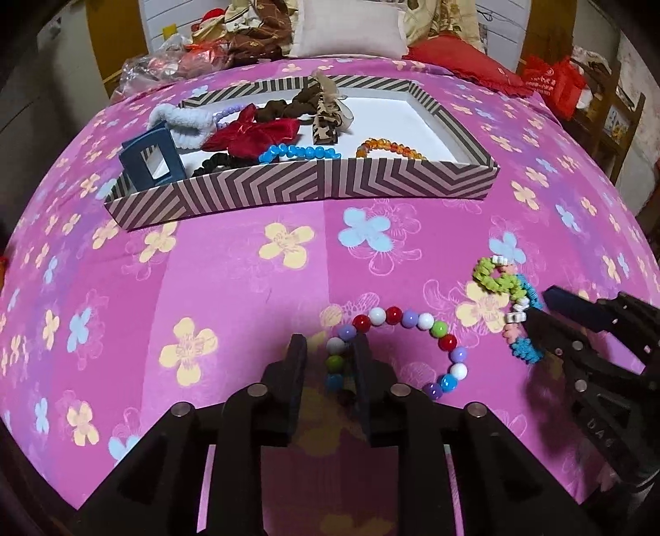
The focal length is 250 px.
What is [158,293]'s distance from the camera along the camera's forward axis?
144mm

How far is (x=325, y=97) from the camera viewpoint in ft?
0.704

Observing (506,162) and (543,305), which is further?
(506,162)

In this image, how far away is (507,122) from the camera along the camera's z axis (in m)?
0.313

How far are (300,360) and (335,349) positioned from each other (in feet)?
0.102

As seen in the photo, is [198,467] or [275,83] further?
[275,83]

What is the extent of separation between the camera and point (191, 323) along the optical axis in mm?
135

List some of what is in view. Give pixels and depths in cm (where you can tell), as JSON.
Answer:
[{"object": "pink flowered bed", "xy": [231, 288], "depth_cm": 14.6}, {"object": "striped tray", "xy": [313, 191], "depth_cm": 17.2}, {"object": "round-bead bracelet", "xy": [406, 342]}]

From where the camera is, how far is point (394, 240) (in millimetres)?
164

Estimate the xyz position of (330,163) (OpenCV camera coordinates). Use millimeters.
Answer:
(0, -72, 150)

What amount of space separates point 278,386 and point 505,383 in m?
0.129

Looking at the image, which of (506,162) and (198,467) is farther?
(506,162)

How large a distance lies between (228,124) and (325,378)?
0.284m

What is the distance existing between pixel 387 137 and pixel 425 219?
0.390 ft

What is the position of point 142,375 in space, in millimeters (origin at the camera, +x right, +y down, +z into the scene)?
(-115, 61, 116)

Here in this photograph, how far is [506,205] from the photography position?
189mm

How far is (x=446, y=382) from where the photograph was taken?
0.371 feet

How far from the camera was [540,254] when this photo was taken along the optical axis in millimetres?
162
